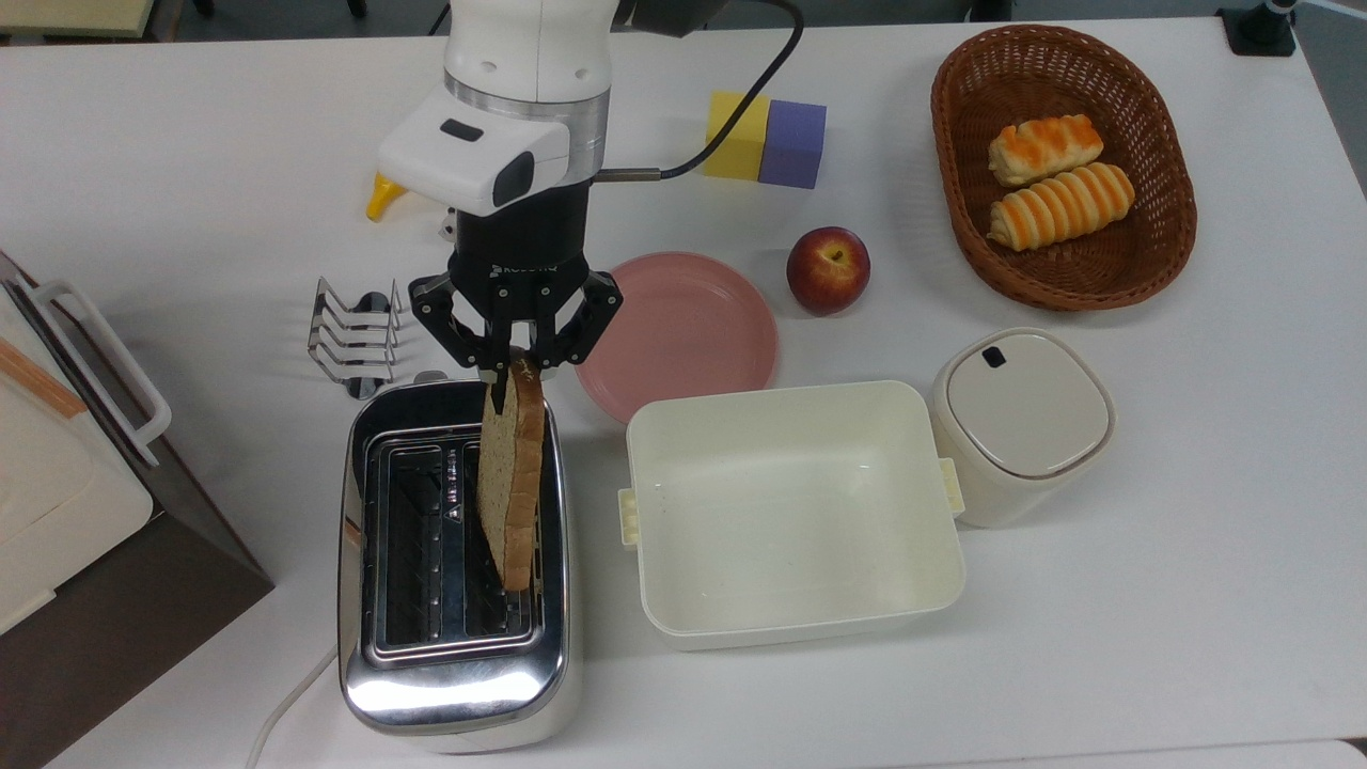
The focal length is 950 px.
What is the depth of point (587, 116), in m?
0.49
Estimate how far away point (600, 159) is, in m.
0.53
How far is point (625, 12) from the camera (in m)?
0.55
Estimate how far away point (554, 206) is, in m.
0.52
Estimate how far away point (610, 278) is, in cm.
61.0
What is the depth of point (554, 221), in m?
0.53
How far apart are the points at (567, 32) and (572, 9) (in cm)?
1.2
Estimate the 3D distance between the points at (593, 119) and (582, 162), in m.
0.02
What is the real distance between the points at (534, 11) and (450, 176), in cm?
8.7
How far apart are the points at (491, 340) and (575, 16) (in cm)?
20.7
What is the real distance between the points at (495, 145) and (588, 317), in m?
0.16
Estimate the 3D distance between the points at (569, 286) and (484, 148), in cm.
13.7
